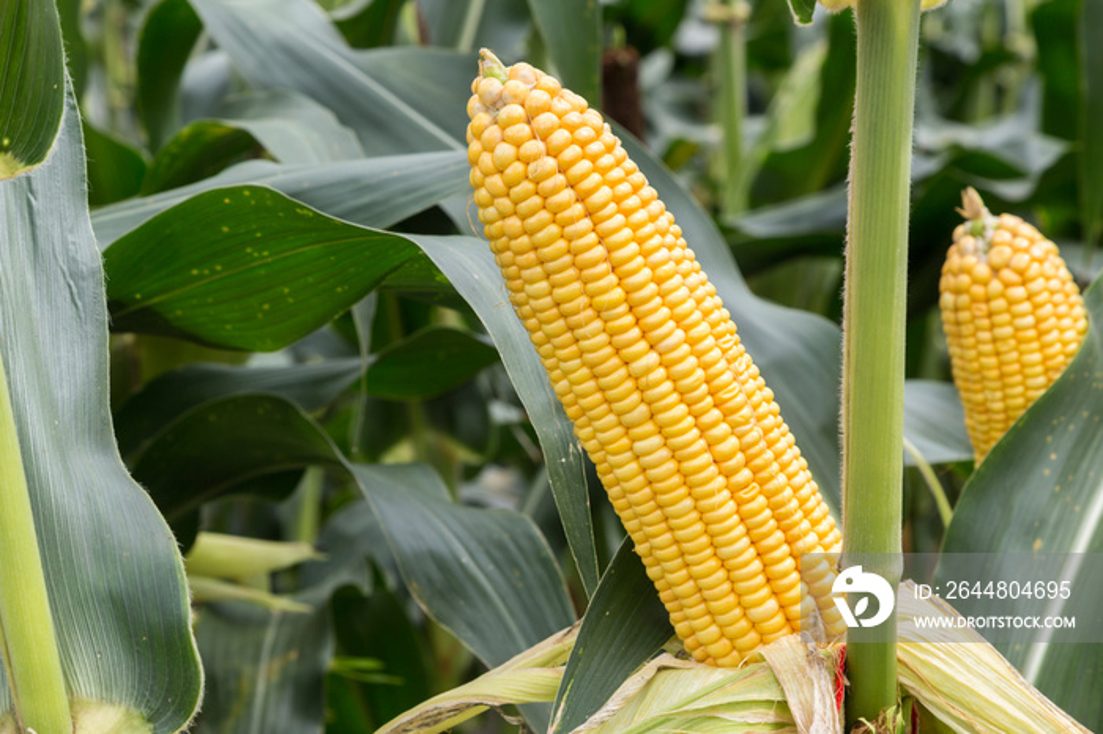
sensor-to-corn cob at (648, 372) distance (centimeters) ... 41.6
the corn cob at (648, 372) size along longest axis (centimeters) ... 18.0
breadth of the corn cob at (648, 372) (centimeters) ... 5.2
